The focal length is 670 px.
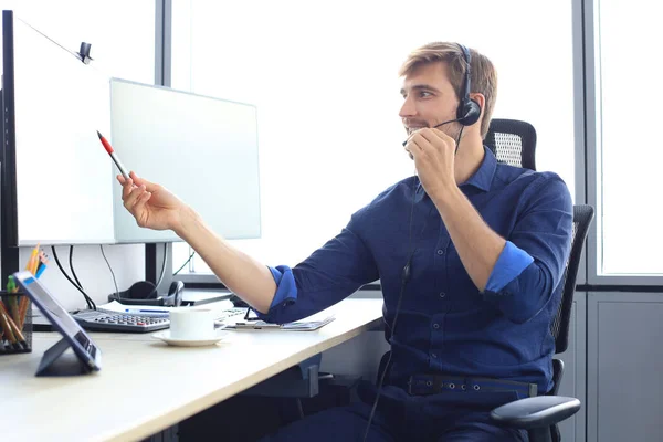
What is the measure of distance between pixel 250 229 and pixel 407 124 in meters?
0.76

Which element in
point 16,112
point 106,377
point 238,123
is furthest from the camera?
point 238,123

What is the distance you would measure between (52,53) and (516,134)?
1.10 meters

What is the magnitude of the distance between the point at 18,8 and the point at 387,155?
127 cm

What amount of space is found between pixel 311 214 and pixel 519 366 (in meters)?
1.29

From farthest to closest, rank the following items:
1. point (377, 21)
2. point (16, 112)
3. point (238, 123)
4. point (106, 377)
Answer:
point (377, 21)
point (238, 123)
point (16, 112)
point (106, 377)

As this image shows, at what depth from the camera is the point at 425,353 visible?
1.39 metres

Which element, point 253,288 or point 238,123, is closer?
point 253,288

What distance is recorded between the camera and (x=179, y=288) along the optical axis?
1.87 m

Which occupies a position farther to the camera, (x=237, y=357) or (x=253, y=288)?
(x=253, y=288)

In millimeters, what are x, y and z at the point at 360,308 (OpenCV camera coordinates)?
(83, 248, 1893)

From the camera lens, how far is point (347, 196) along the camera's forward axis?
2.46 m

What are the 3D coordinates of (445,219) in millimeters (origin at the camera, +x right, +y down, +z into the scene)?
(216, -3, 1264)

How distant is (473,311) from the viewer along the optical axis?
137 centimetres

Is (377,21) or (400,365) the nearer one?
(400,365)

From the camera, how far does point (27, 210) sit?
1387 mm

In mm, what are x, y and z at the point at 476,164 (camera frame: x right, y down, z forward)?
(327, -128, 1509)

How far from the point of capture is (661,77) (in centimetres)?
218

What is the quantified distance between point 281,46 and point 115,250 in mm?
1023

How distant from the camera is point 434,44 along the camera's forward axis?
150 centimetres

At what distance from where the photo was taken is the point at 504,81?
2.31 meters

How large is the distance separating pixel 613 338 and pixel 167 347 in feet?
4.94

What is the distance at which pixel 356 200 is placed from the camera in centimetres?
245
